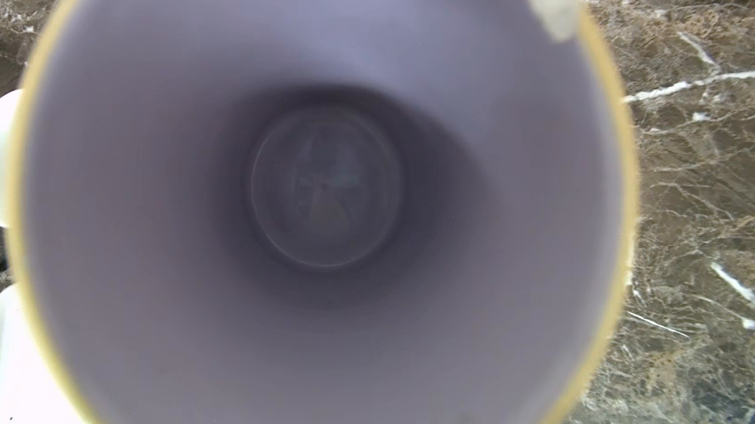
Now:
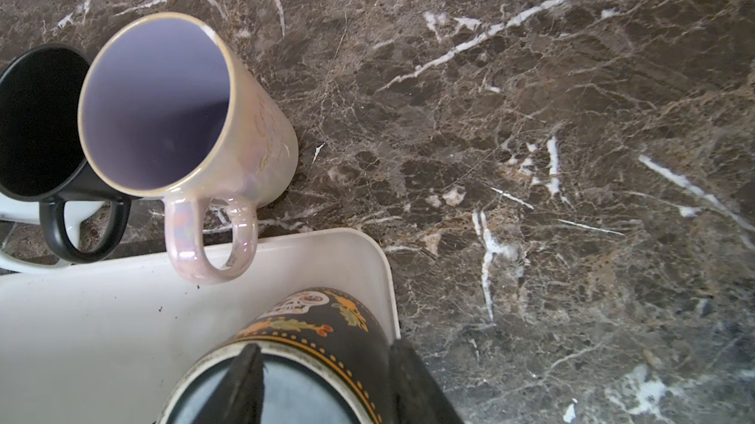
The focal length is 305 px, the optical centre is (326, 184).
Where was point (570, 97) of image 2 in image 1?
[653, 194]
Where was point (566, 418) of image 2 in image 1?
out of view
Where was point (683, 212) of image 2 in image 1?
[745, 324]
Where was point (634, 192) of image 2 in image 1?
[702, 297]
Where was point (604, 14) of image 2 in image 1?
[696, 116]
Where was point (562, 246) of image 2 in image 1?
[629, 338]
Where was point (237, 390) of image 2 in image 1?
on the gripper
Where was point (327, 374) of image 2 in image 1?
out of view
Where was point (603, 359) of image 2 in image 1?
out of view
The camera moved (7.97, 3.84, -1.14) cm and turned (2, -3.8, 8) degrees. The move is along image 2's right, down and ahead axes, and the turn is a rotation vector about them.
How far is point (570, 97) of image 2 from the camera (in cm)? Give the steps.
Match in image 1: (653, 194)
Lens distortion: small
With the camera's turn undone = (653, 194) rotated by (-2, 3.8, -8) degrees = (698, 155)
Disparity in x = 698 - 570 = 128 px
Pixels from centre = 698 - 326 = 372 px
Depth = (focal length * move right - pixels from centre * move ahead) / disparity = (305 * 7.97 - 372 * (-1.14)) / 128 = (2430.85 - (-424.08)) / 128 = 2854.93 / 128 = 22.3 cm
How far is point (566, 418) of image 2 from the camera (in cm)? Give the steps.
Match in image 1: out of view, so can't triangulate
Depth by eye: about 19.6 cm
